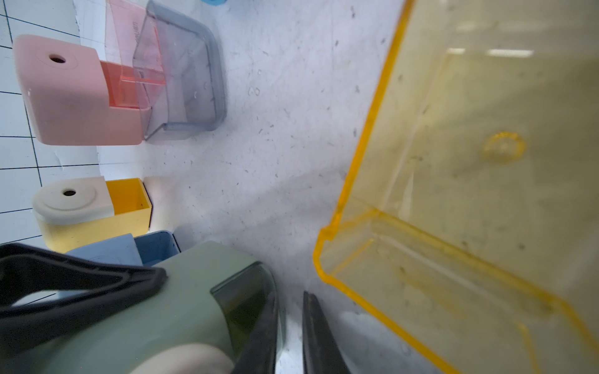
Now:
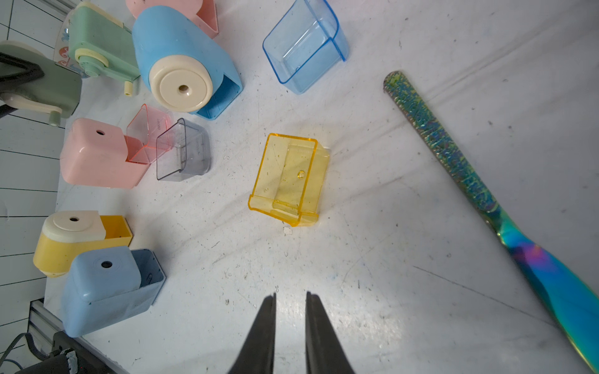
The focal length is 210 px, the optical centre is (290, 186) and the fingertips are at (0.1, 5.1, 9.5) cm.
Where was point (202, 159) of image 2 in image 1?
[211, 98]
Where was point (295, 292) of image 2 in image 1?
out of view
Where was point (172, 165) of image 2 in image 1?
[163, 113]
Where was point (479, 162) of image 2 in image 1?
out of view
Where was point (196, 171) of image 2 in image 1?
[203, 124]
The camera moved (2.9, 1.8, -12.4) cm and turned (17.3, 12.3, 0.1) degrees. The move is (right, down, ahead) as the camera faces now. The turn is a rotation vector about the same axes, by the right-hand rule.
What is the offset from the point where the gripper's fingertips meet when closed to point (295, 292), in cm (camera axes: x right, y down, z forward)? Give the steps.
In image 1: out of view, so can't triangulate
Depth ~ 17.6 cm
Right of the camera ~ 0.4 cm
Down from the camera ~ 8.3 cm
Offset = (right, down, depth) - fingertips = (0.4, 8.3, 17.6) - (0.1, 5.1, 9.5) = (0.3, 3.2, 8.1) cm
Between the fingers? no
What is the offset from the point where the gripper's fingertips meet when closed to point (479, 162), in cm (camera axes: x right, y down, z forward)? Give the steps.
In image 1: out of view, so can't triangulate
Depth ~ 12.7 cm
Right of the camera = (x - centre x) * depth / focal length = (479 - 290) * 12.7 / 210 = 11.4 cm
Down from the camera = (y - centre y) * depth / focal length = (162 - 186) * 12.7 / 210 = -1.5 cm
Offset = (right, down, depth) - fingertips = (11.4, -1.5, 12.7) - (0.1, 5.1, 9.5) = (11.3, -6.6, 3.2) cm
Between the fingers? no
